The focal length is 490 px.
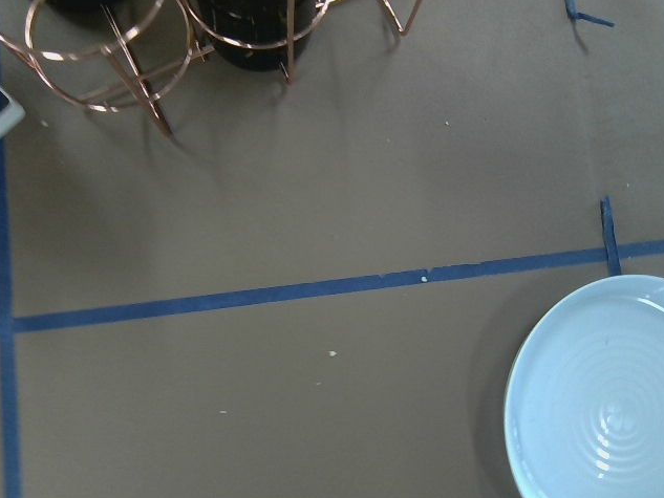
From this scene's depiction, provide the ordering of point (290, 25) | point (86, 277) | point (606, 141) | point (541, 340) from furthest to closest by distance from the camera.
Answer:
1. point (606, 141)
2. point (541, 340)
3. point (86, 277)
4. point (290, 25)

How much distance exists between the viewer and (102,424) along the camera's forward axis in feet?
0.977

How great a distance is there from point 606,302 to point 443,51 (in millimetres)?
208

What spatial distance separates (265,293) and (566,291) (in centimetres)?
20.7

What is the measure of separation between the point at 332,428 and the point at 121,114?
244mm

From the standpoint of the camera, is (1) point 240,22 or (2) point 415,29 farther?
(2) point 415,29

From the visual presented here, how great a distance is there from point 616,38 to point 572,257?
0.557 feet

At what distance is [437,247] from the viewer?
0.331 metres

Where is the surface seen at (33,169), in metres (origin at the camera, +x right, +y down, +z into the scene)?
(-0.189, -0.050, 0.309)

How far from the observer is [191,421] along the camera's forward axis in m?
0.303

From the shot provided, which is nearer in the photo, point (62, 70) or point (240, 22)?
point (240, 22)

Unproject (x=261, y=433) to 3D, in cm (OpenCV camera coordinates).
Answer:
(-4.4, 11.6, 30.7)

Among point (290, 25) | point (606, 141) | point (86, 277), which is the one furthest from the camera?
point (606, 141)

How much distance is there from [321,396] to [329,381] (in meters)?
0.011

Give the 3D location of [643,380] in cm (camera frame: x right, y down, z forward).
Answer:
(21.5, 9.0, 33.3)

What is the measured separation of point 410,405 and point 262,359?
0.101m

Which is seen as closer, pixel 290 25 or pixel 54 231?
pixel 290 25

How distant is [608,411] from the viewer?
1.081ft

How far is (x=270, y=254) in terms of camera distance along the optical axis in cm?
31.9

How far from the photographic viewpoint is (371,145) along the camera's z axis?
33.3cm

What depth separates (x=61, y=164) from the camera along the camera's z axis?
1.020 feet

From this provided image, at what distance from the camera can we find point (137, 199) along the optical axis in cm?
31.4

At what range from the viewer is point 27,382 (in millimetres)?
296
